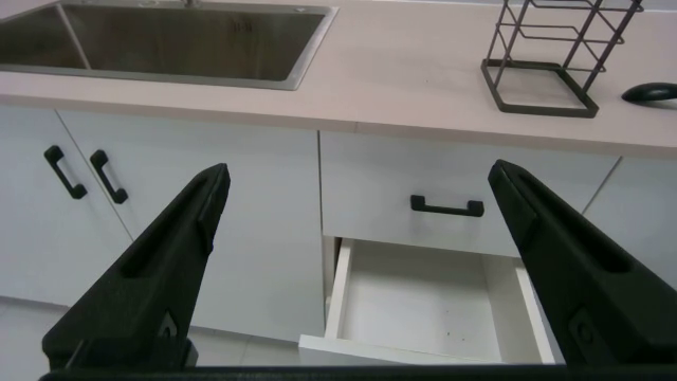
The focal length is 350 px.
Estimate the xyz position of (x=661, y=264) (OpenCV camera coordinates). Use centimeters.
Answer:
(50.9, 10.8, 53.6)

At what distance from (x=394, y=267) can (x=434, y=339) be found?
0.16 metres

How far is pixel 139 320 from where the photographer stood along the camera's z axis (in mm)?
69

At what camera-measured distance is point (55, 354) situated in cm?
6.3

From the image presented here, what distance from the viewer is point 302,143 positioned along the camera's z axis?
0.46 meters

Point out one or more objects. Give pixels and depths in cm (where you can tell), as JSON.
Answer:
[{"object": "open drawer", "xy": [434, 307], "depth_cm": 68.2}, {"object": "dark wire rack", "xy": [540, 74]}]

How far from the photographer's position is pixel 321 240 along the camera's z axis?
0.59m

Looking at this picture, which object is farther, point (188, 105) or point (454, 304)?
point (454, 304)

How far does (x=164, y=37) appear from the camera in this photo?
0.84 metres

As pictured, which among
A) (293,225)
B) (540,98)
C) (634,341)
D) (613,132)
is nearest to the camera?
(634,341)

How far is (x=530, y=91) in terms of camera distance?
18.77 inches

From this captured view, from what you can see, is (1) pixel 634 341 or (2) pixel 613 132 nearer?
(1) pixel 634 341

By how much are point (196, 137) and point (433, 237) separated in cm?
38.7

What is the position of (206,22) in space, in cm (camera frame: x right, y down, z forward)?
(-30.3, -40.3, 80.7)

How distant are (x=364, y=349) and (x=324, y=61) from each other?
43.4cm

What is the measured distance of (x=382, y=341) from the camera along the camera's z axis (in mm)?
631

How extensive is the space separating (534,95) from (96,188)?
0.70 m

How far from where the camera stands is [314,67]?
0.54m
